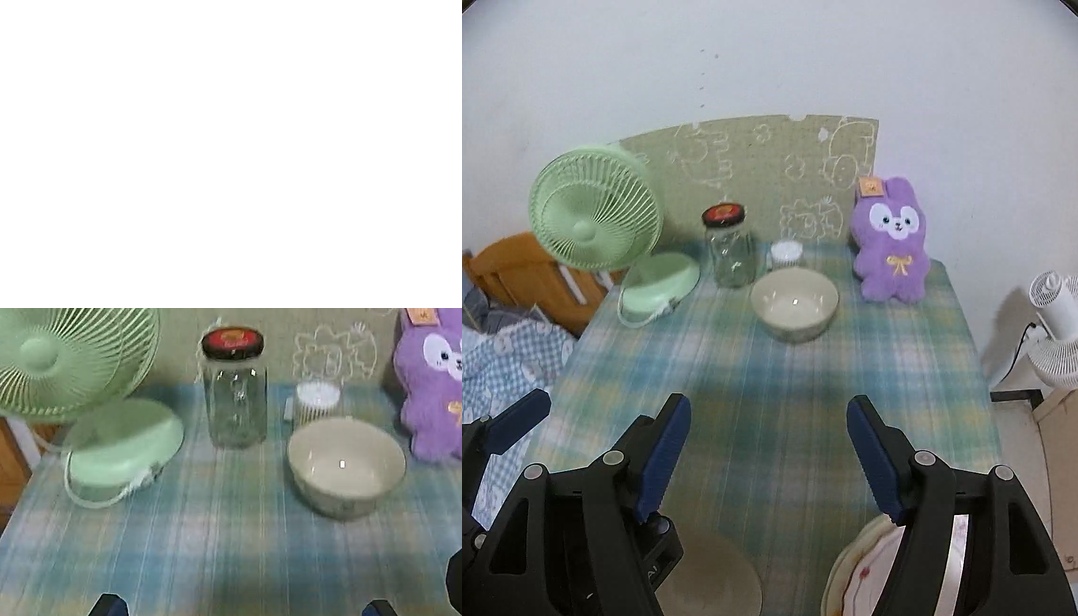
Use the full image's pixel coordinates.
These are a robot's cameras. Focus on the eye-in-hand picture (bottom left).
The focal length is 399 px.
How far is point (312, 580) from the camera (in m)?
0.378
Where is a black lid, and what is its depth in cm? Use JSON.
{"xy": [234, 345], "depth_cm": 42.5}
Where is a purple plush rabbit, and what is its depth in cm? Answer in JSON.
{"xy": [444, 385], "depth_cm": 44.1}
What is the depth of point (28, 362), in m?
0.296
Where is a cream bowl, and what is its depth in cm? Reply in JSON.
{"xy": [346, 466], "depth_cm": 44.3}
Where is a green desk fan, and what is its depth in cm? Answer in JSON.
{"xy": [54, 328], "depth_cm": 28.7}
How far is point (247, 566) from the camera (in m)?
0.392
